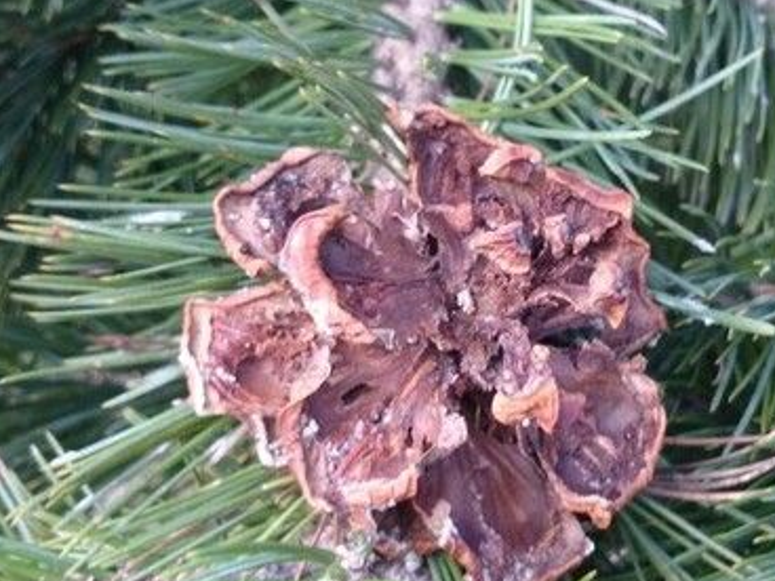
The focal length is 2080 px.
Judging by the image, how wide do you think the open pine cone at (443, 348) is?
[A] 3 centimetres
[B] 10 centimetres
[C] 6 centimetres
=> [C]
